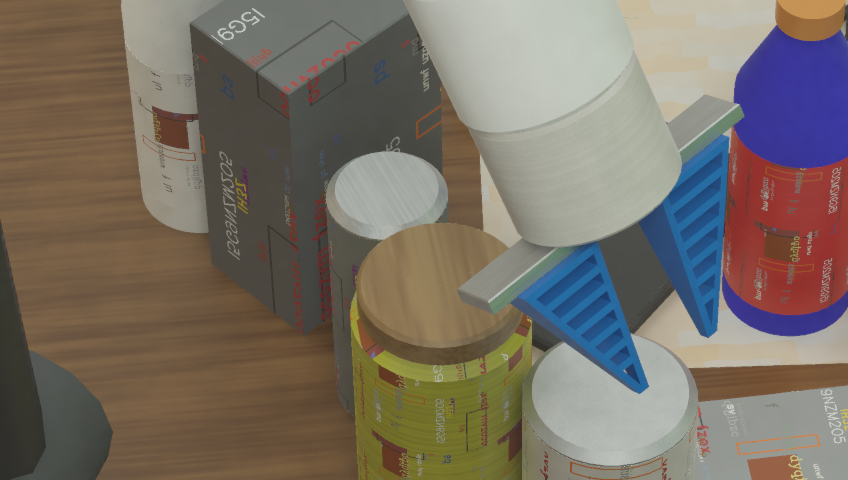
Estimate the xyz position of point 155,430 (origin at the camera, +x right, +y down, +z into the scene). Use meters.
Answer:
(-0.123, 0.087, 1.617)

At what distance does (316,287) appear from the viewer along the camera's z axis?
1.64 m

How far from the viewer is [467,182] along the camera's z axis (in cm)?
172.0

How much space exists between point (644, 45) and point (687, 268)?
556mm

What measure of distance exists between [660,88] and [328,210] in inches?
11.29

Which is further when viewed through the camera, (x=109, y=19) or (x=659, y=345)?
(x=109, y=19)

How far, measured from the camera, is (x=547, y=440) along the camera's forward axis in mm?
1469

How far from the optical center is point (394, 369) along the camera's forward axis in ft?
4.83

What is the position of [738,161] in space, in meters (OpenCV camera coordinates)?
(0.141, -0.035, 1.589)

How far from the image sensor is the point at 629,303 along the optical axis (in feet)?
5.42

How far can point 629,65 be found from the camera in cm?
118.3

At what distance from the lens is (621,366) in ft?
4.05

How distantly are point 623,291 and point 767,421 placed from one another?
0.11 meters

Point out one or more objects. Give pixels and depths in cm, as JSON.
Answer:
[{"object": "jar", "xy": [436, 361], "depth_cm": 146.2}]

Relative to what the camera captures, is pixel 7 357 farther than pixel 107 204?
No

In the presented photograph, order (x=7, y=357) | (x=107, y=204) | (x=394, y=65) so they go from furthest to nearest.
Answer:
(x=107, y=204), (x=394, y=65), (x=7, y=357)

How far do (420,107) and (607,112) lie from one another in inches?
17.77

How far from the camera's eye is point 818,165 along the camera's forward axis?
1.56 m
